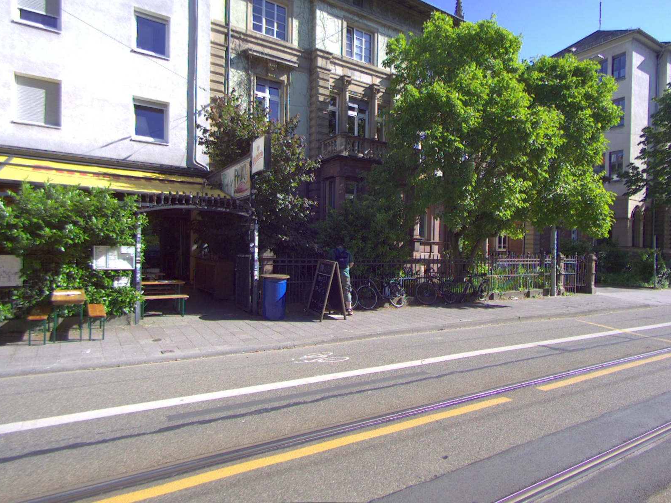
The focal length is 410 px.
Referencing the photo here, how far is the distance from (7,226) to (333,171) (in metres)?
11.1

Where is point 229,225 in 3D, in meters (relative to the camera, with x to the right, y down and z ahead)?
(-2.84, -0.66, 10.95)

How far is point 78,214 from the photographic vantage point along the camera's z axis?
25.0 feet

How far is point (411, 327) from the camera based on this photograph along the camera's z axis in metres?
9.36

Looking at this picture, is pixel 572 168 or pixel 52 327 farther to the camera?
pixel 572 168

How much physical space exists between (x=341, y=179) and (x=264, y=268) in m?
7.19

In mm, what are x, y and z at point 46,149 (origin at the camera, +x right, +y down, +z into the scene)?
(-8498, -2887, 11965)

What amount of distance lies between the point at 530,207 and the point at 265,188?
33.8 feet

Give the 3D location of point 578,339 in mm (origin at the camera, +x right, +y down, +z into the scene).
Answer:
(4567, 1590, 7883)

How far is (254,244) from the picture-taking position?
32.8ft

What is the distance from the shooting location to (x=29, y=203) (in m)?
7.31

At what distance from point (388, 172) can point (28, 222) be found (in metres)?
10.3

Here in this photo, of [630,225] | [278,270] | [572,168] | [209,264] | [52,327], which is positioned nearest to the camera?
[52,327]

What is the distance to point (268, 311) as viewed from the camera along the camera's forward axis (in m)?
9.68

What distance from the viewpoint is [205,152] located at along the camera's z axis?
49.5 feet

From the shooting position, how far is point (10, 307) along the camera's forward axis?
752 cm

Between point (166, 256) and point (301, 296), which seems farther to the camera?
point (166, 256)

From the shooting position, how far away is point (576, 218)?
46.2 ft

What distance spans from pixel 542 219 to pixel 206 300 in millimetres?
11077

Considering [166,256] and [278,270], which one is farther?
[166,256]

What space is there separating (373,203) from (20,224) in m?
8.11

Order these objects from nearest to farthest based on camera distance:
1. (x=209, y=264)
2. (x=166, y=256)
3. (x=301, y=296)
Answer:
(x=301, y=296), (x=209, y=264), (x=166, y=256)

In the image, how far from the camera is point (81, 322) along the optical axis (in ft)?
26.3
